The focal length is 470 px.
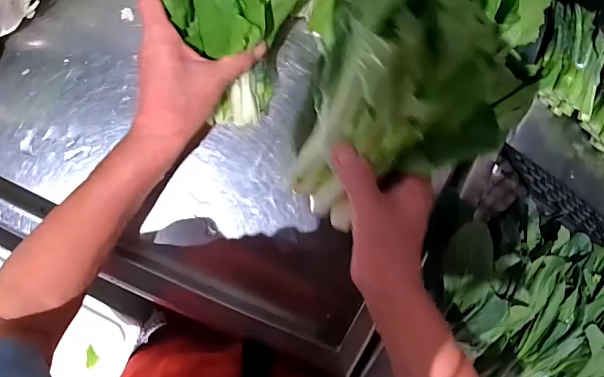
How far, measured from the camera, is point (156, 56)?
1.098 feet

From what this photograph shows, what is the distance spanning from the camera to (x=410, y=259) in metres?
0.334

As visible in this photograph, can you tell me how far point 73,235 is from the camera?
0.319 meters

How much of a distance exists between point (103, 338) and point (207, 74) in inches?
15.07

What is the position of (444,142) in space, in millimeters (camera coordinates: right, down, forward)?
(102, -34, 323)

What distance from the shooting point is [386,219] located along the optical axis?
1.081 ft

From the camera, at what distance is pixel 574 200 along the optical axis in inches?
20.03

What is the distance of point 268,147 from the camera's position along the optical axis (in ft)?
1.590

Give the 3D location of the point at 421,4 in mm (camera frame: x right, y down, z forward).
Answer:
(74, -114, 263)

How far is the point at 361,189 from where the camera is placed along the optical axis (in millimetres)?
329

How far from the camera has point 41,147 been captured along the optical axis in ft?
1.451

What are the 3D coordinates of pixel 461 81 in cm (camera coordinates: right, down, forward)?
(10.4, -7.2, 28.5)

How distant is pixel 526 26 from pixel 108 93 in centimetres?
41.0

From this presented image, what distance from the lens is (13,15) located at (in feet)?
1.264
